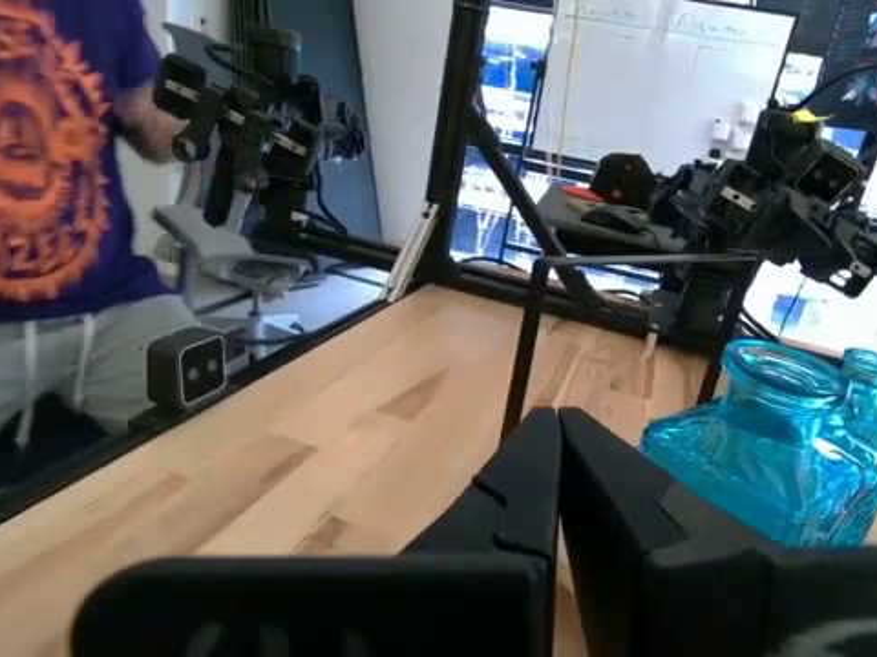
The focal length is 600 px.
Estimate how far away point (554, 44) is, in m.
3.204
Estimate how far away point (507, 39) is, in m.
3.360
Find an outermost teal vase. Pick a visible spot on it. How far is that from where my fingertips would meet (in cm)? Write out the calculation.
Where the fingertips would meet: pixel (562, 430), depth ≈ 10.9 cm
Outermost teal vase: pixel (746, 448), depth ≈ 21.3 cm
Forward = object depth - fingertip depth = 21.3 - 10.9 = 10.4 cm
Right of the fingertips ≈ 7.6 cm
Down from the fingertips ≈ 2.4 cm
Straight-line distance = √(forward² + right² + down²) = √(10.4² + 7.6² + 2.4²) = 13.1 cm
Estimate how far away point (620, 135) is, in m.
3.231
